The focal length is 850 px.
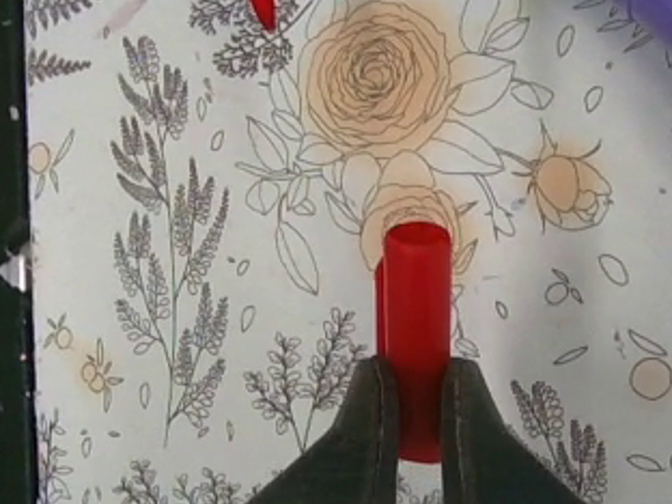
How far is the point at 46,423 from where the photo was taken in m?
0.244

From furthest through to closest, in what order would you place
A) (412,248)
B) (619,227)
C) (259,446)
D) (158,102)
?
(158,102) > (259,446) > (619,227) > (412,248)

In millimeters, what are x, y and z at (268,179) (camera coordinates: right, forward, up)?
(-17, 222, 18)

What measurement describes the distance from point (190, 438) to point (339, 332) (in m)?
0.050

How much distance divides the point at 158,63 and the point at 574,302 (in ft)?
0.426

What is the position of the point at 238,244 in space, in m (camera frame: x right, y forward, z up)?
(-0.025, 0.224, 0.002)

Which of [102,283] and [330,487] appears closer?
[330,487]

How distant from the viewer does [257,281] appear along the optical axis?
8.71 inches

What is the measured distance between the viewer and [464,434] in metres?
0.107

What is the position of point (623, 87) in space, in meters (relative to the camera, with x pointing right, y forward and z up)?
(0.065, 0.188, 0.038)

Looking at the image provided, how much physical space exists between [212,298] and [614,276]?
0.103 meters

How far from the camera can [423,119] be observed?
207 mm

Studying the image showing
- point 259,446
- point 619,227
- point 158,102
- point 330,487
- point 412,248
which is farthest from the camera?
point 158,102

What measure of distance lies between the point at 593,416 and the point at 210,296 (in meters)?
0.103

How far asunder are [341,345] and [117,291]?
68mm

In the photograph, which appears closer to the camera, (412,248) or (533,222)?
(412,248)

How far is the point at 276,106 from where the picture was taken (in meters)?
0.223

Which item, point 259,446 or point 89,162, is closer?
point 259,446

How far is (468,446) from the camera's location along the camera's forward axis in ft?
0.333

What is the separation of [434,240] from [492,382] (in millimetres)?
74

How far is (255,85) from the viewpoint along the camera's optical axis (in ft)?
0.741

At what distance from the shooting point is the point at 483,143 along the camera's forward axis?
0.200 meters

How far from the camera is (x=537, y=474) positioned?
0.303ft
